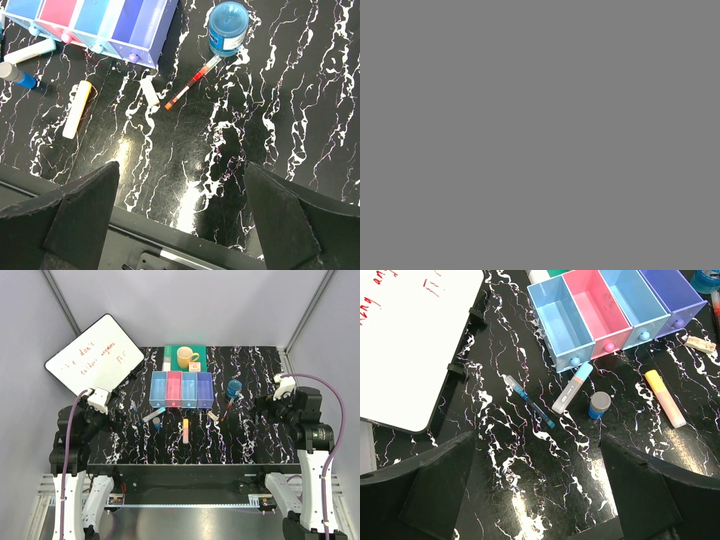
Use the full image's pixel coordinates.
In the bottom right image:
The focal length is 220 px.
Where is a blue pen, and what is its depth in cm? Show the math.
Location: (529, 400)
Opposite edges: (506, 376), (553, 425)
Size in pixels = sqrt((553 - 506)^2 + (425 - 376)^2) = 68 px
Real size: about 14.2 cm
Depth = focal length * real size / size in pixels = 220 * 14.2 / 68 = 45.9 cm
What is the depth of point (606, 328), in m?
0.48
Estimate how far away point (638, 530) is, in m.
0.09
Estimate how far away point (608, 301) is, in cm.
43.4
